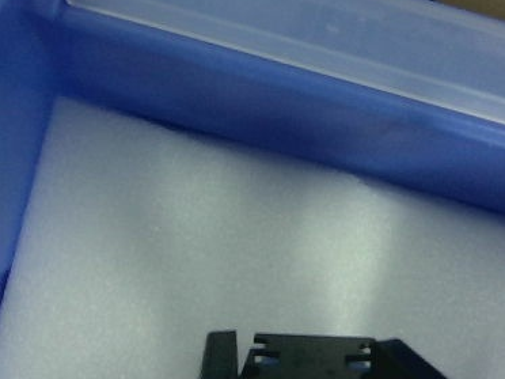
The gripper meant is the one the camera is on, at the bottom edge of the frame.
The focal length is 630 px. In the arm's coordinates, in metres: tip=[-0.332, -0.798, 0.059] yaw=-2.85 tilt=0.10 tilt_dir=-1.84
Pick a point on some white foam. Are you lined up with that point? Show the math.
White foam: pixel (164, 235)
Going straight down, the gripper lands at: (309, 368)
Error right in the image: about -0.038 m
Error up in the image: about 0.031 m
Image right, in the arm's axes = (cos(yaw), sin(yaw)) = (cos(-2.85), sin(-2.85)) = (-0.958, -0.287)
Image up, in the arm's axes = (-sin(yaw), cos(yaw)) = (0.287, -0.958)
Move = error right * image right + error up * image up = -0.038 * (-0.958, -0.287) + 0.031 * (0.287, -0.958) = (0.045, -0.019) m
New position = tip + move = (-0.332, -0.798) + (0.045, -0.019) = (-0.287, -0.817) m
Length of the move = sqrt(0.045^2 + (-0.019)^2) = 0.049 m
Lined up (within 0.02 m)? 0.049 >= 0.02, so no
